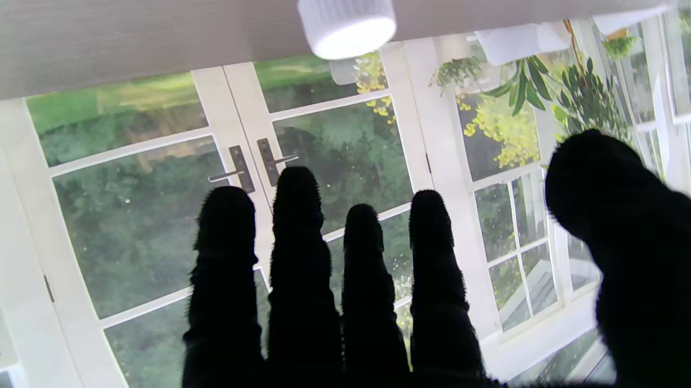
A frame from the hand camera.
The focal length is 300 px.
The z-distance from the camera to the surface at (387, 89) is 20.2 inches.
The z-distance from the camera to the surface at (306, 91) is 18.3 inches.
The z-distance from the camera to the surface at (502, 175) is 24.1 inches.
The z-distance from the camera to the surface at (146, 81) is 15.5 inches.
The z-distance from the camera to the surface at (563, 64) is 26.6 inches.
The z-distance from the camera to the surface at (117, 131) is 15.4 inches.
